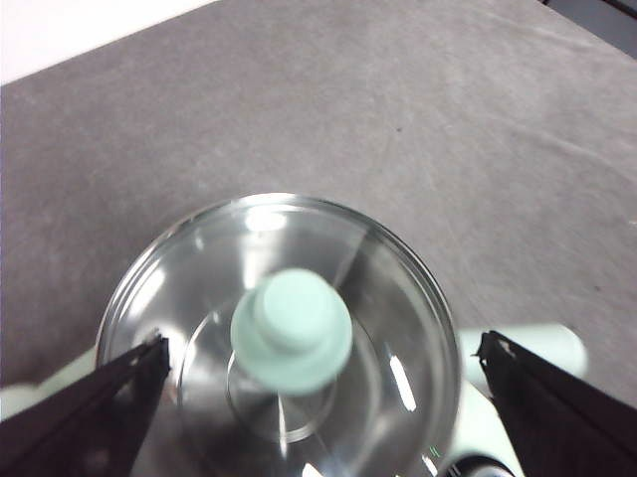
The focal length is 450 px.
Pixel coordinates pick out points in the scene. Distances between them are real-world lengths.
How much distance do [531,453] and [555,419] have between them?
0.050 ft

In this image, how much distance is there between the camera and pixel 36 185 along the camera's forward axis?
390 mm

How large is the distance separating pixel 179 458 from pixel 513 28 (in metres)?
0.659

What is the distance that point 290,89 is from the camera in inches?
19.51

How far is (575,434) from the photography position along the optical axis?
82 mm

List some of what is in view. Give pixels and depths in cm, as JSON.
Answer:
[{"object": "knob", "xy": [291, 329], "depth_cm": 16.5}, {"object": "lid", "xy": [398, 299], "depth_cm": 23.0}]

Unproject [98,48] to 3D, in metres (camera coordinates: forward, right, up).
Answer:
(0.487, -0.244, 0.205)

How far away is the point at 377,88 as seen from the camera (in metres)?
0.518

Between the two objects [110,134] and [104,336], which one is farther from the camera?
[110,134]

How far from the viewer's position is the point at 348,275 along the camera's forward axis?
0.244 meters

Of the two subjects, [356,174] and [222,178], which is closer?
[222,178]

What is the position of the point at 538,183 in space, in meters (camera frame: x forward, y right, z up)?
(0.474, 0.222, 0.058)

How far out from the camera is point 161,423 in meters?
0.186

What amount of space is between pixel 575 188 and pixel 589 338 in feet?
0.556

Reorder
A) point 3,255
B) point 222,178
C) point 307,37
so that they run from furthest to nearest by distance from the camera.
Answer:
point 307,37 → point 222,178 → point 3,255

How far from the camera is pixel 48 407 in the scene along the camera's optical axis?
0.280ft

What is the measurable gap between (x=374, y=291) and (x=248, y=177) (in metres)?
0.230

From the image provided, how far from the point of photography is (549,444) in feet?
0.297
